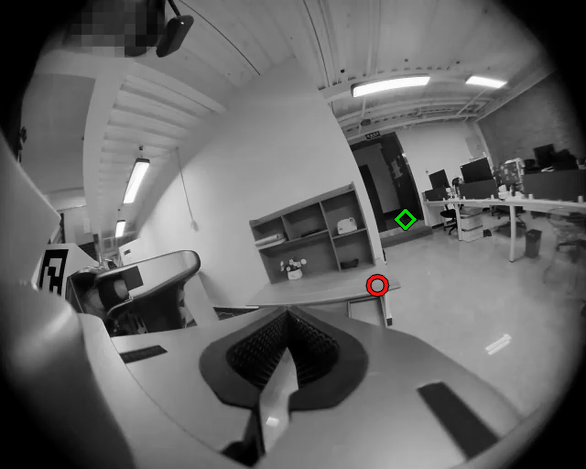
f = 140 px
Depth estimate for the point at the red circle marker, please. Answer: 61.7 cm
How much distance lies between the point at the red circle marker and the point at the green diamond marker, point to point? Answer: 357.3 cm
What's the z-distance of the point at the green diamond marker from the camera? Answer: 301.8 cm
